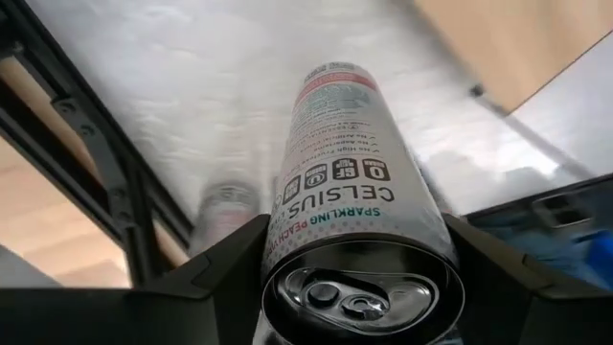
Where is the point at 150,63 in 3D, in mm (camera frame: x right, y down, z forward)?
(-123, -87, 238)

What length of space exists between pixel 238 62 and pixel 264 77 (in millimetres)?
24

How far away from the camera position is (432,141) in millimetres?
324

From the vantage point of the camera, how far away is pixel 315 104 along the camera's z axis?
0.462ft

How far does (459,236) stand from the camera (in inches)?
3.26

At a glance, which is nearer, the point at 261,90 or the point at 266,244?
the point at 266,244

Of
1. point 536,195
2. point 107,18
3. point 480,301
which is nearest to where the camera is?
point 480,301

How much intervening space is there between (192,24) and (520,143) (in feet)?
1.153

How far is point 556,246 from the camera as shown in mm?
364

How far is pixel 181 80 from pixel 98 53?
2.35 inches

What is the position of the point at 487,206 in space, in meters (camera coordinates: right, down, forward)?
(0.233, 0.040, 0.403)

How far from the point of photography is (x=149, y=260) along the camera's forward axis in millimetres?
255

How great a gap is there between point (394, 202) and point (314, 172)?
0.089 ft

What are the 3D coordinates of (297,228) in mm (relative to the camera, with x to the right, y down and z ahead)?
(-3, 14, 82)

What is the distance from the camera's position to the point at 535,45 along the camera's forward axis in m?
0.221

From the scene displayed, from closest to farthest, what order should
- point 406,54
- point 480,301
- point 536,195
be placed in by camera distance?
point 480,301
point 406,54
point 536,195

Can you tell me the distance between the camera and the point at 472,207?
1.313ft

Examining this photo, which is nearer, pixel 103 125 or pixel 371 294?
pixel 371 294

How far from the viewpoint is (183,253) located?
1.156 ft

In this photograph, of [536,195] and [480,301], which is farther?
[536,195]

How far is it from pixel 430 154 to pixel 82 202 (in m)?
0.349

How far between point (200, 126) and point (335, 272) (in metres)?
0.234

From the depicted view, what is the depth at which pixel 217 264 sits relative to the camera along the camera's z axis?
69mm
